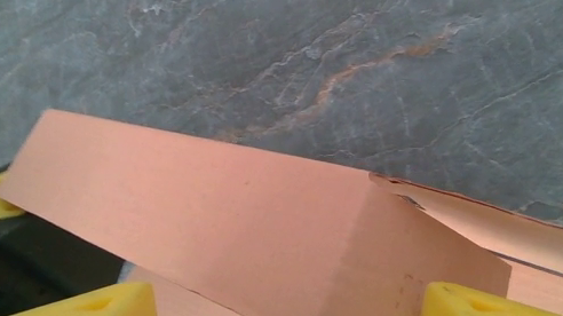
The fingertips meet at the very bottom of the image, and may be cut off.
Prompt: Along the approach direction, how far must the gripper still advance to reach the paper box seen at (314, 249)? Tell me briefly.
Response: Something like 0.006 m.

Prompt: Operator question: how far should I jog the arm left/right and up/down to center on the paper box? Tell me briefly.
Response: That's 0.005 m right and 0.009 m up.

